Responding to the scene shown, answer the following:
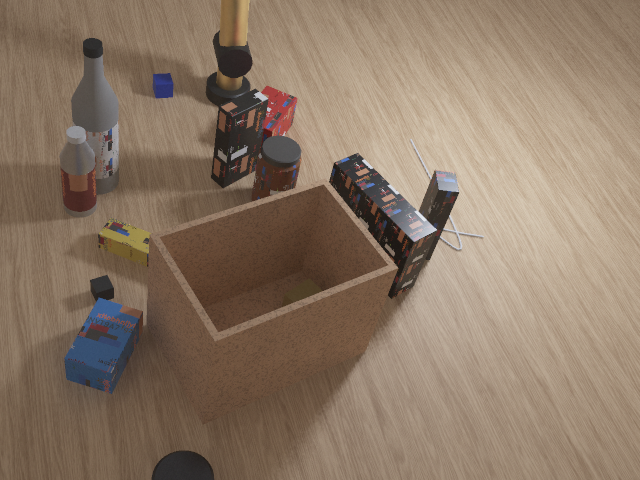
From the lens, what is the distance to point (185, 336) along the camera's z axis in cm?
113.2

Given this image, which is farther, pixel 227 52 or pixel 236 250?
pixel 227 52

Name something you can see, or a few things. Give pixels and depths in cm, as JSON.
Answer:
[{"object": "cube", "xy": [163, 85], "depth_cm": 164.0}]

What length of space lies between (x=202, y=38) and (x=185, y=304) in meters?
0.921

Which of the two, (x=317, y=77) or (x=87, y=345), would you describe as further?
(x=317, y=77)

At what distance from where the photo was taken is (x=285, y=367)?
1206 mm

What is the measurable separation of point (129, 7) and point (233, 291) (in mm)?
858

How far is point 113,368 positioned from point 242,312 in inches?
9.96

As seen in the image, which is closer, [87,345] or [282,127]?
[87,345]

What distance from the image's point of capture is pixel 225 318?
1322mm

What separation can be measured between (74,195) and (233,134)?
29.4 cm

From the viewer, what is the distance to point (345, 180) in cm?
139.0

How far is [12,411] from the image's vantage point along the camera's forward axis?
1153mm

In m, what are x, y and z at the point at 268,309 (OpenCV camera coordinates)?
(-0.087, 0.117, 1.350)

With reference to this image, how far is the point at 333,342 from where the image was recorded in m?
1.236

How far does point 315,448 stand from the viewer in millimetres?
1200

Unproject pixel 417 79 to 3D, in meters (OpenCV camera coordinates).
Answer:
(0.227, -0.374, 1.868)

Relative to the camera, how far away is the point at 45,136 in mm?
1529
